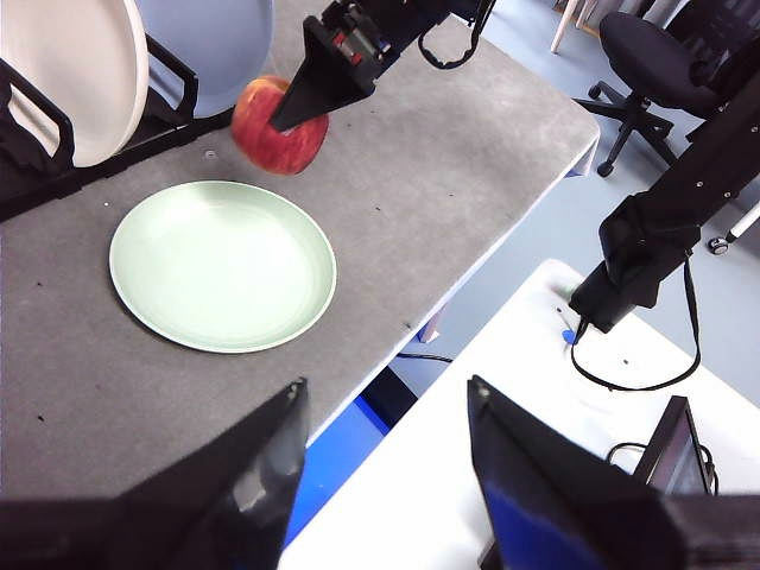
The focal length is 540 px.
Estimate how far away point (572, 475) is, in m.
0.084
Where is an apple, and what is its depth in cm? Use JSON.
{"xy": [278, 153], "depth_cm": 46.5}
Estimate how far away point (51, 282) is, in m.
0.461
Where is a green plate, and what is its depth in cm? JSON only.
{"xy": [222, 266], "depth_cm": 51.4}
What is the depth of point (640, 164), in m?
2.514
